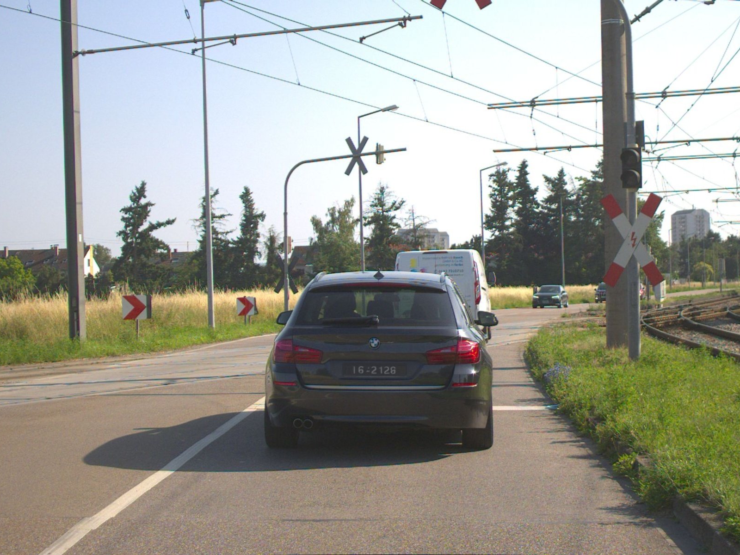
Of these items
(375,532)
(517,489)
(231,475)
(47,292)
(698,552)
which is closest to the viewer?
(698,552)

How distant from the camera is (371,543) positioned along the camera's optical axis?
8.73 metres

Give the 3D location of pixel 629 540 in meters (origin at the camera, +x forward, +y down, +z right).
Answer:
(8.74, 1.45, 1.43)

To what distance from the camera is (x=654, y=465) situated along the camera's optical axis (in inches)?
427

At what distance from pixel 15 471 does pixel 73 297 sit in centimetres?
2221

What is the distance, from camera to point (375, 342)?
11.8 m

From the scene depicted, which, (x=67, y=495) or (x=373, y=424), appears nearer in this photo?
(x=67, y=495)

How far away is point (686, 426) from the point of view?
11.9 m

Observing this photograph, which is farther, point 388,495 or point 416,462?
point 416,462

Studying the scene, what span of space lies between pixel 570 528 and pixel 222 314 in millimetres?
35439

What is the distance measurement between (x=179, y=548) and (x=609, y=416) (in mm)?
6358

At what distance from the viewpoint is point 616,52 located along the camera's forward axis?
24484 millimetres

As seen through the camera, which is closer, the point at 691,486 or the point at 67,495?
the point at 691,486

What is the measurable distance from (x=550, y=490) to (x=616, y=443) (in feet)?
6.30

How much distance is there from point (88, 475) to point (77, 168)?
65.0 feet

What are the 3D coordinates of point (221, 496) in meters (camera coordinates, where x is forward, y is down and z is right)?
(10.38, 1.43, -0.97)

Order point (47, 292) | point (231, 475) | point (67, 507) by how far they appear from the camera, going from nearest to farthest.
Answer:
point (67, 507), point (231, 475), point (47, 292)

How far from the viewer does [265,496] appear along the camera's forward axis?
10358 mm

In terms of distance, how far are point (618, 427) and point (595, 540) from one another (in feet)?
14.4

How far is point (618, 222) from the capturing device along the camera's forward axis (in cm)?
2460

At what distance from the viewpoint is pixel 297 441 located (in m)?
12.5

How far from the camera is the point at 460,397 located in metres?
11.7

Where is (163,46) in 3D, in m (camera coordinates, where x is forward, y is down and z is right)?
(30.11, -4.34, -3.93)
